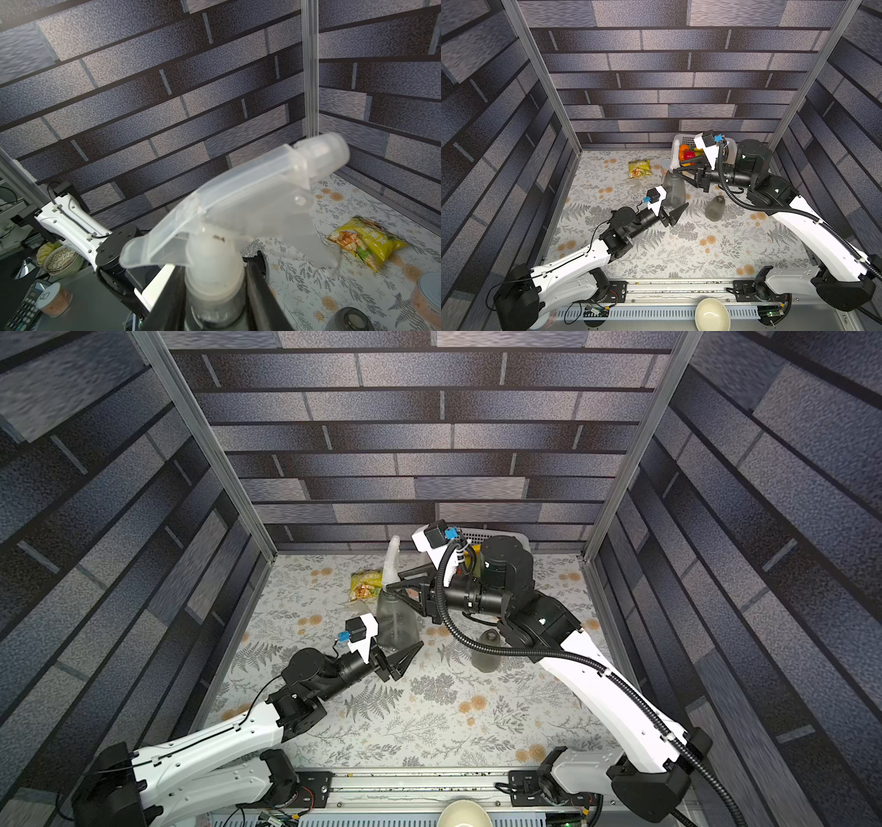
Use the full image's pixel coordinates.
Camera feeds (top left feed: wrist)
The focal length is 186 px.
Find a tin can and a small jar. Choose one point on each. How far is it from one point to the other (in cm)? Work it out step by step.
Tin can: pixel (432, 302), depth ≈ 34.5 cm
Small jar: pixel (53, 299), depth ≈ 59.7 cm
Difference across the image ≈ 93.7 cm
Depth difference = 59.7 - 34.5 = 25.2 cm
Distance = sqrt(difference across the image^2 + depth difference^2) = sqrt(93.7^2 + 25.2^2) = 97.0 cm
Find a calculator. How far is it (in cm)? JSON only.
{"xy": [25, 308], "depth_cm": 64.6}
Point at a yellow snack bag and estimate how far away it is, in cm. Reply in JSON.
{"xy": [368, 244], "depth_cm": 47.4}
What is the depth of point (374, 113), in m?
0.554
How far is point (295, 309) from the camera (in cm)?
44.5
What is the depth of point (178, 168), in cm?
70.8
